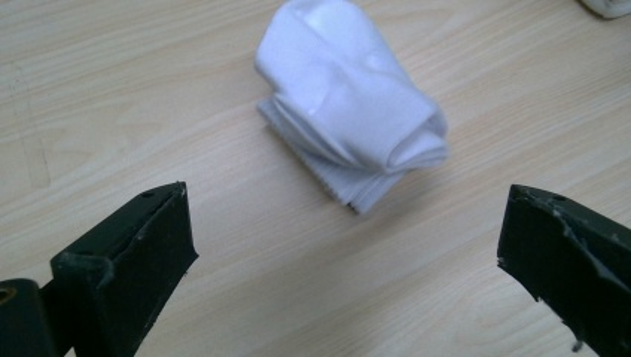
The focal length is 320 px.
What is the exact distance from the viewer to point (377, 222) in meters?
0.169

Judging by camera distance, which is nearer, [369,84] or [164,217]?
[164,217]

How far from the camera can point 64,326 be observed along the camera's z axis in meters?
0.058

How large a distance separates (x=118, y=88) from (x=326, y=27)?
130 mm

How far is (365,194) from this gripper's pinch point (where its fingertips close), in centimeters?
5.2

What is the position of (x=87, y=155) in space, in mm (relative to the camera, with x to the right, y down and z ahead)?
(-128, -13, 179)

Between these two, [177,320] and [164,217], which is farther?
[177,320]

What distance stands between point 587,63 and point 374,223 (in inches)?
6.82

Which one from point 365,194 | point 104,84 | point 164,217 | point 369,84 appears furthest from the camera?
point 104,84

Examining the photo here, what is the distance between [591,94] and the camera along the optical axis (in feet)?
0.638

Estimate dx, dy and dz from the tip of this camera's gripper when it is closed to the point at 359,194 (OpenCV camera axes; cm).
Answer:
(1.2, 0.0, 4.8)

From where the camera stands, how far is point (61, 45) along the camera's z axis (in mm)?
202

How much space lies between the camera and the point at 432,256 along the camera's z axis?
16.4 cm

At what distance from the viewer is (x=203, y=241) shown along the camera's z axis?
16.5 centimetres

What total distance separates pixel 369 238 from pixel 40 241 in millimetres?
168

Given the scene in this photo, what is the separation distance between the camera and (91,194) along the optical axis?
6.77 inches

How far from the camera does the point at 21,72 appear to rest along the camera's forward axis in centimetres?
19.5

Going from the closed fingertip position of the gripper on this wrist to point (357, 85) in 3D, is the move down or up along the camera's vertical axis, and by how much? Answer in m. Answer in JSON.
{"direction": "up", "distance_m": 0.049}

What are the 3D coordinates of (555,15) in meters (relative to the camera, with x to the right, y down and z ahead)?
(0.160, -0.109, 0.213)

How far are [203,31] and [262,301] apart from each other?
0.552ft

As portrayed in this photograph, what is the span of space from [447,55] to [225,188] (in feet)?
0.517

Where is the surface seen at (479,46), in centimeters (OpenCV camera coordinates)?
(10.5, -8.4, 20.5)

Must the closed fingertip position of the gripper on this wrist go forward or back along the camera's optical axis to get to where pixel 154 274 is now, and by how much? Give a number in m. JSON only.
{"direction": "back", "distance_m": 0.043}

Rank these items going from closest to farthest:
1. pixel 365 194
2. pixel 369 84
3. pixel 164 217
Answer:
pixel 164 217 < pixel 369 84 < pixel 365 194

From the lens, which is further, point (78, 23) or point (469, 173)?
point (78, 23)

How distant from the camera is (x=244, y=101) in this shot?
0.190 m

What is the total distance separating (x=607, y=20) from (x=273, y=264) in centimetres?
26.5
